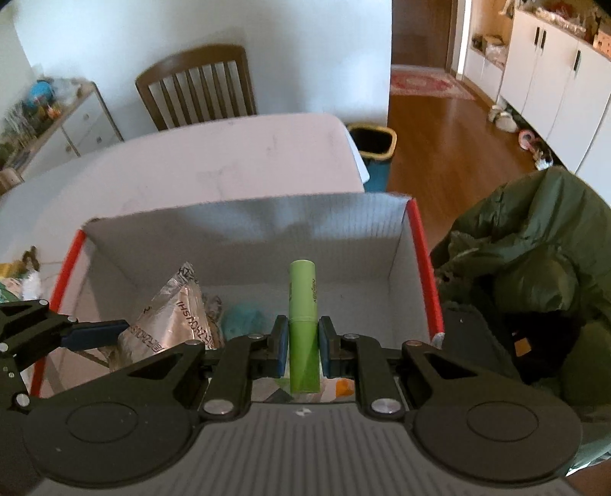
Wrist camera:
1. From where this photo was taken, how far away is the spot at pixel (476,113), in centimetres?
Maybe 173.6 centimetres.
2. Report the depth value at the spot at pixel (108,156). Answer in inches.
18.5 inches from the camera.
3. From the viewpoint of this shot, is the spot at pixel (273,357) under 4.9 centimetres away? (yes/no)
No.
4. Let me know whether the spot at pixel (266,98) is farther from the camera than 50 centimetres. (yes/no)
Yes.
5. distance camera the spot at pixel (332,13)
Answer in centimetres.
Looks like 76.1 centimetres.
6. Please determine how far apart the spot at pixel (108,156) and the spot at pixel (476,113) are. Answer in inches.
It comes to 92.8 inches.
